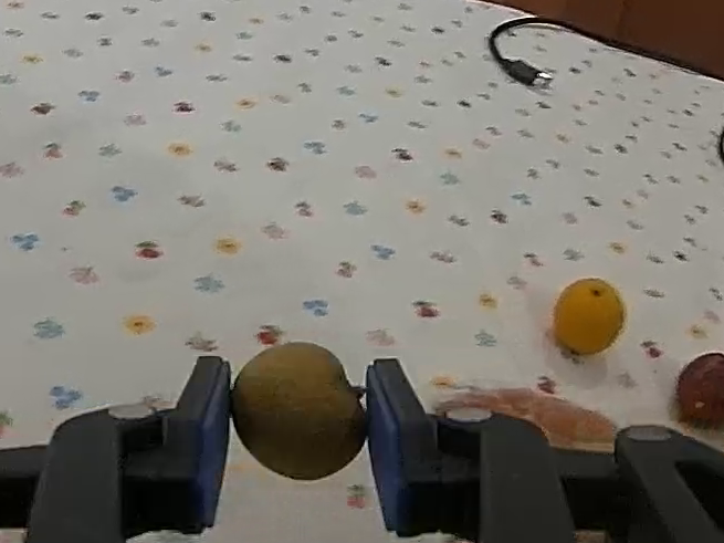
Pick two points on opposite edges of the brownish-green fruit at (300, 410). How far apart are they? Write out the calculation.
Real size ≈ 2.2 cm
Opposite edges: (245, 449), (348, 378)
Size in the image = √((348 − 245)² + (449 − 378)²) = 125 px
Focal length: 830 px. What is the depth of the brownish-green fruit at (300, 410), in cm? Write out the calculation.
Depth = focal length × real size / size in the image = 830 × 2.2 / 125 = 14.6 cm
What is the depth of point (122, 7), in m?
0.380
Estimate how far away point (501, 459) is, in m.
0.092
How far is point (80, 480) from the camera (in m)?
0.084
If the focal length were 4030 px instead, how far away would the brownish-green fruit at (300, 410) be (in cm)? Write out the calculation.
Depth = focal length × real size / size in the image = 4030 × 2.2 / 125 = 70.9 cm
